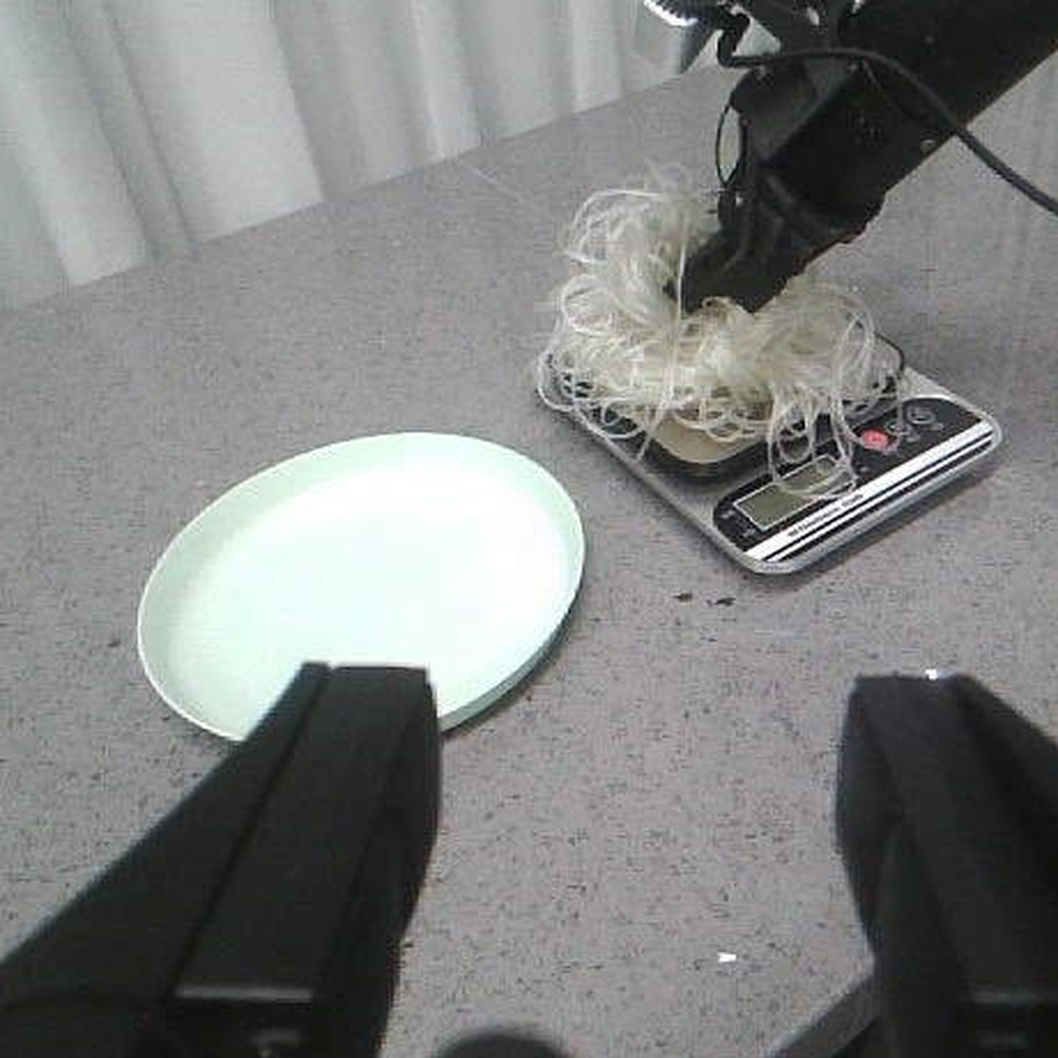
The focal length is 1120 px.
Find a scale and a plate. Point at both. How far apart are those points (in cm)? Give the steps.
Scale: at (852, 474), depth ≈ 49.3 cm
Plate: at (357, 580), depth ≈ 48.8 cm
Offset across the image ≈ 22.0 cm
Depth offset = 49.3 - 48.8 = 0.5 cm
Distance = √(offset across the image² + depth offset²) = √(22.0² + 0.5²) = 22.0 cm
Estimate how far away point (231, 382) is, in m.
0.630
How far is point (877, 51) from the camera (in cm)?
40.4
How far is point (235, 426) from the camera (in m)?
0.596
